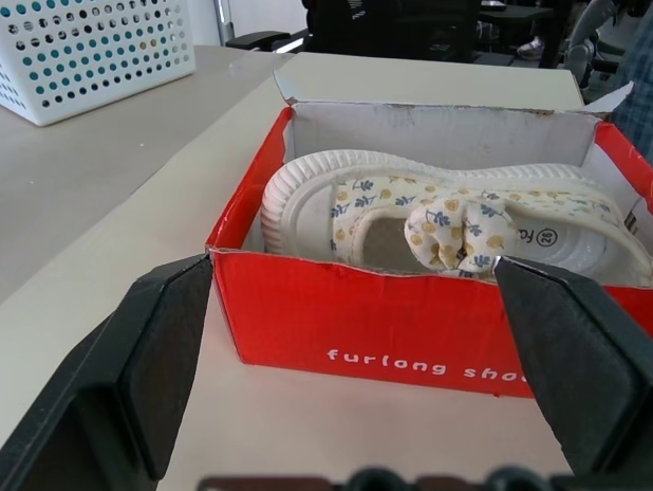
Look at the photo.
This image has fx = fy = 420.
Which of the two, the spot at (498, 243) or the spot at (105, 94), is further from the camera? -> spot at (105, 94)
Could you work out the distance between the spot at (105, 94) and the shoe at pixel (449, 221)? (in millimeters) Just the number. -> 487
Give me the range from the camera to the shoe at pixel (449, 221). (in millimeters) Just the number. -> 169
How far back from the lens is the spot at (256, 272)? (in millimeters) Just the number. -> 161
Who's farther from the camera here, the spot at (316, 244) or the spot at (428, 137)? -> spot at (428, 137)
Say how much deeper the spot at (153, 156) sits than the spot at (556, 397). (in millimeters) Just the number. -> 321
Checking: how far is the spot at (316, 244) from the spot at (428, 137)? (in millimeters) Just the number. -> 122
